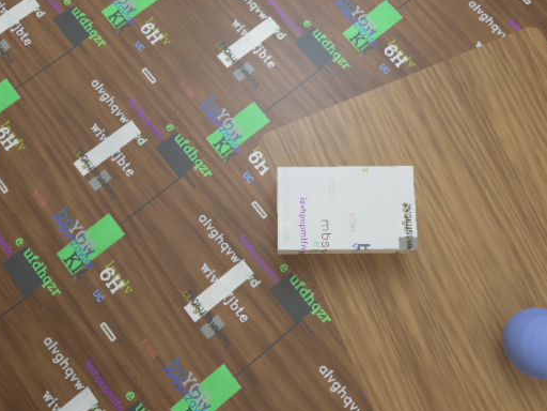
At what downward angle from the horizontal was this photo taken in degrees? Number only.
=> 80
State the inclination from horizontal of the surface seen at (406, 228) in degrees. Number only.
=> 0
